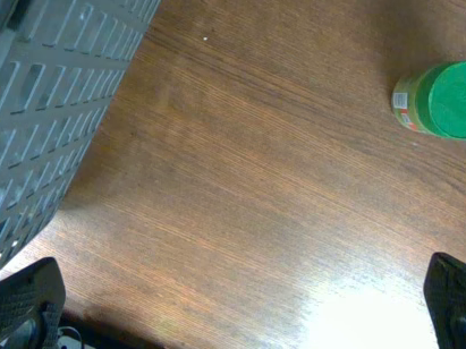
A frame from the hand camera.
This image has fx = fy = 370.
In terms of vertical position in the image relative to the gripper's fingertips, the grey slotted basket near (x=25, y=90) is further up.
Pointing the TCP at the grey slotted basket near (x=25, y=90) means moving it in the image up.
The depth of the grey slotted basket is 18.3 centimeters.
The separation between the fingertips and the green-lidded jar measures 27.7 centimeters.
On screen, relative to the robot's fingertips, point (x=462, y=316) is lower.
